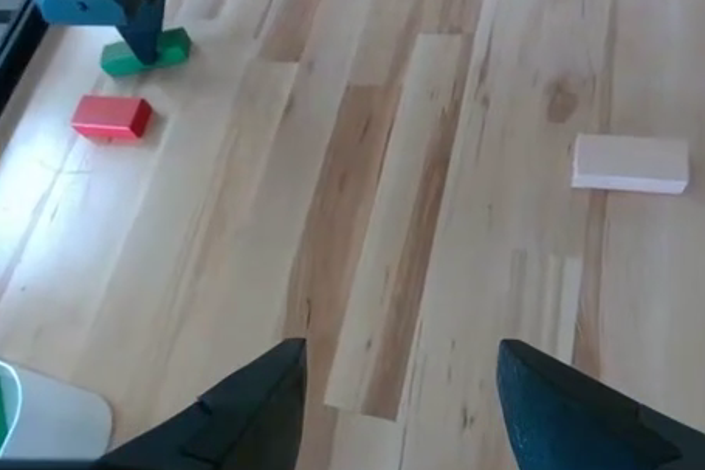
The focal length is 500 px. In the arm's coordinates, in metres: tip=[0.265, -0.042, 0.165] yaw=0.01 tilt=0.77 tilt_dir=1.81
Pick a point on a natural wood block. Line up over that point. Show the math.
Natural wood block: at (625, 163)
Going straight down, the gripper lands at: (457, 439)
Offset right in the picture ≈ 0.110 m
Offset up in the picture ≈ 0.150 m
Picture right, in the arm's axes = (cos(yaw), sin(yaw)) = (cos(0.01), sin(0.01)) = (1.000, 0.010)
Picture up, in the arm's axes = (-sin(yaw), cos(yaw)) = (-0.010, 1.000)
Move = offset right × picture right + offset up × picture up = 0.110 × (1.000, 0.010) + 0.150 × (-0.010, 1.000) = (0.108, 0.151) m
Target = tip + move = (0.265, -0.042) + (0.108, 0.151) = (0.373, 0.109) m
Length of the move = √(0.108² + 0.151²) = 0.186 m
Lined up to begin with (within 0.02 m)? 0.186 ≥ 0.02, so no
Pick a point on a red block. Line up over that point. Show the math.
Red block: at (110, 117)
Going straight down, the gripper lands at: (457, 439)
Offset right in the picture ≈ -0.255 m
Offset up in the picture ≈ 0.248 m
Picture right, in the arm's axes = (cos(yaw), sin(yaw)) = (cos(0.01), sin(0.01)) = (1.000, 0.010)
Picture up, in the arm's axes = (-sin(yaw), cos(yaw)) = (-0.010, 1.000)
Move = offset right × picture right + offset up × picture up = -0.255 × (1.000, 0.010) + 0.248 × (-0.010, 1.000) = (-0.257, 0.245) m
Target = tip + move = (0.265, -0.042) + (-0.257, 0.245) = (0.008, 0.203) m
Length of the move = √((-0.257)² + 0.245²) = 0.355 m
Lined up to begin with (within 0.02 m)? 0.355 ≥ 0.02, so no
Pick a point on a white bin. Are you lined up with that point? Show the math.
White bin: at (59, 418)
Going straight down, the gripper lands at: (457, 439)
Offset right in the picture ≈ -0.210 m
Offset up in the picture ≈ 0.009 m
Picture right, in the arm's axes = (cos(yaw), sin(yaw)) = (cos(0.01), sin(0.01)) = (1.000, 0.010)
Picture up, in the arm's axes = (-sin(yaw), cos(yaw)) = (-0.010, 1.000)
Move = offset right × picture right + offset up × picture up = -0.210 × (1.000, 0.010) + 0.009 × (-0.010, 1.000) = (-0.210, 0.007) m
Target = tip + move = (0.265, -0.042) + (-0.210, 0.007) = (0.055, -0.035) m
Length of the move = √((-0.210)² + 0.007²) = 0.210 m
Lined up (within 0.02 m)? 0.210 ≥ 0.02, so no
